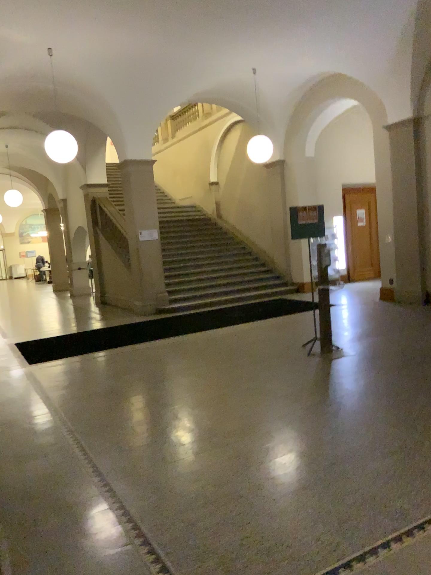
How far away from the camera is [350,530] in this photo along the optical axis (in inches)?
93.8

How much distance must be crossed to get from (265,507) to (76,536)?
1009mm

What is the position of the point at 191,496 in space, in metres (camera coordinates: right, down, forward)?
(-0.14, 1.25, 2.80)

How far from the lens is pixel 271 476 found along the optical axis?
2.96 meters

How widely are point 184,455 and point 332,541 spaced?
1.28 m

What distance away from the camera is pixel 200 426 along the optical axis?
12.6ft

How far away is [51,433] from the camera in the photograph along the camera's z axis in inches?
154

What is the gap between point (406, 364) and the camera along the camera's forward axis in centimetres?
494

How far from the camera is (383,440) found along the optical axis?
3.34m

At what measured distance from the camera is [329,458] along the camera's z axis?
10.3ft

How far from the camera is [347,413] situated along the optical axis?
386cm

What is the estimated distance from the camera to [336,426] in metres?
3.62

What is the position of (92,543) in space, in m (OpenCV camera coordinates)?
(-0.62, 1.33, 2.43)

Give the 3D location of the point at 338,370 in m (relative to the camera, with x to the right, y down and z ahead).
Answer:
(1.28, 0.92, 4.95)

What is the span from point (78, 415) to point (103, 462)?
3.49ft
